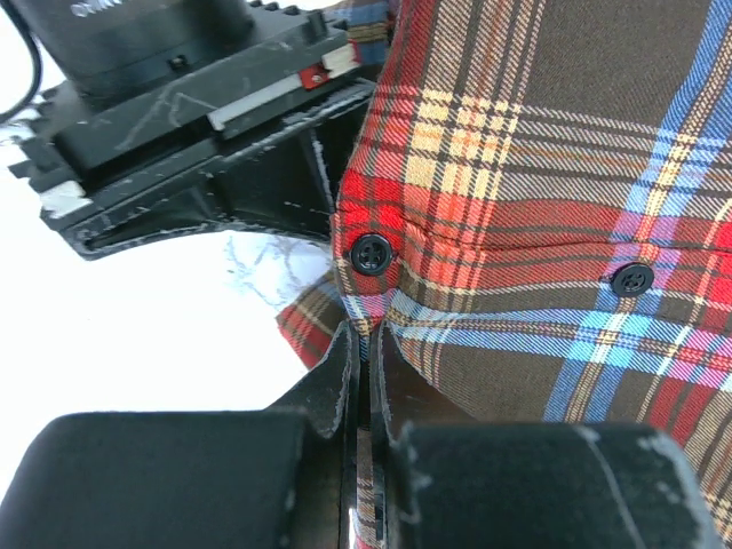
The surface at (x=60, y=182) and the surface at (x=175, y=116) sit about 0.032 meters from each other.
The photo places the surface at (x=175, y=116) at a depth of 0.113 meters.
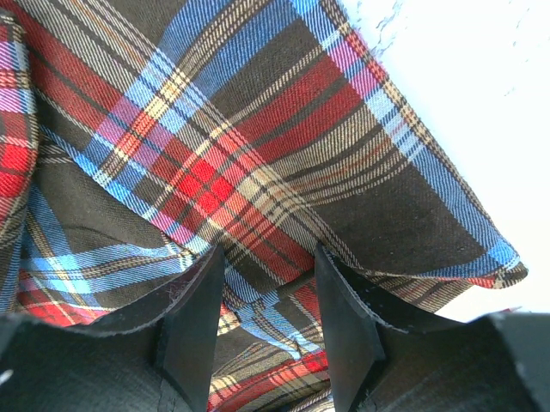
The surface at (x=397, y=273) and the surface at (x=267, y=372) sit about 0.106 meters from each other.
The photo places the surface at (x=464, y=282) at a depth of 0.132 meters.
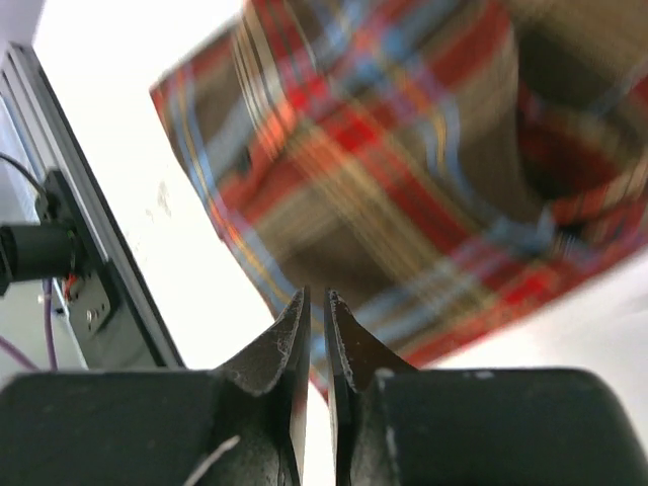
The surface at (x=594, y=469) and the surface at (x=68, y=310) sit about 0.538 meters from each other.
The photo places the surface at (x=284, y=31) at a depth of 0.215 meters.
